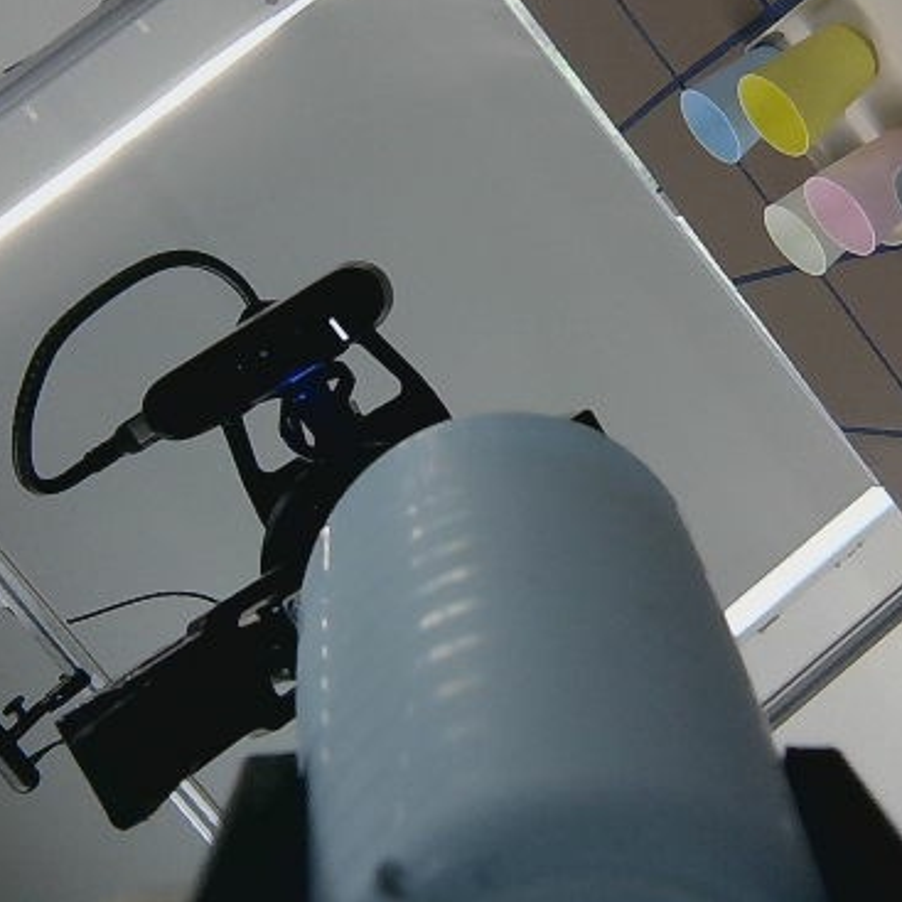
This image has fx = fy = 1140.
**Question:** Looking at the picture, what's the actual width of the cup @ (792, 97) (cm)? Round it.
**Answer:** 6 cm

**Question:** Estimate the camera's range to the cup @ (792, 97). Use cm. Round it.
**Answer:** 86 cm

